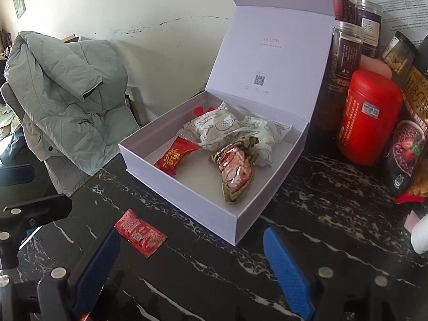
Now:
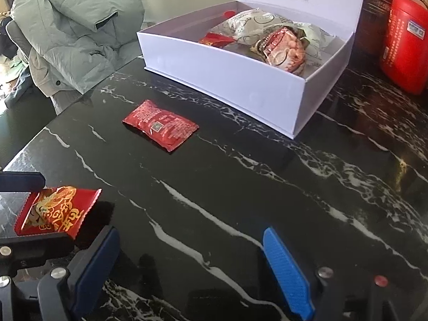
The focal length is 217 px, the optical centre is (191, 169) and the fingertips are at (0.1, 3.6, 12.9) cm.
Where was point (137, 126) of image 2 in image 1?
[124, 235]
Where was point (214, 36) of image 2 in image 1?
[182, 141]
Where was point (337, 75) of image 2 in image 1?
[285, 174]
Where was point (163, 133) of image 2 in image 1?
[142, 243]
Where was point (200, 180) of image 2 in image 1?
[167, 279]
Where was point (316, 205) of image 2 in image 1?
[245, 295]
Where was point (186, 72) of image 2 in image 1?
[158, 186]
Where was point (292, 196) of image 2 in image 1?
[228, 289]
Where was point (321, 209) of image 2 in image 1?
[249, 297]
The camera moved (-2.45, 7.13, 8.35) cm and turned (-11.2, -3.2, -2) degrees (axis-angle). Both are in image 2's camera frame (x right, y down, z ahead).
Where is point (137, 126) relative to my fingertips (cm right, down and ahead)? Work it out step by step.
Match in image 1: (124, 235)
Lens distortion: too large to triangulate
Estimated depth ≈ 20.3 cm
Right of the camera ≈ -5.2 cm
Down from the camera ≈ -4.2 cm
Offset = (right, down, depth) − fingertips = (-5.2, -4.2, 20.3) − (0.1, 3.6, 12.9) = (-5.3, -7.8, 7.4) cm
If I closed now, would that point be between the fingertips? no
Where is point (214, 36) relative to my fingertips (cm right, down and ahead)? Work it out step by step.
Match in image 1: (182, 141)
Lens distortion: too large to triangulate
Estimated depth ≈ 25.6 cm
Right of the camera ≈ 3.2 cm
Down from the camera ≈ -18.3 cm
Offset = (right, down, depth) − fingertips = (3.2, -18.3, 25.6) − (0.1, 3.6, 12.9) = (3.1, -21.9, 12.7) cm
If I closed now, would that point be between the fingertips? no
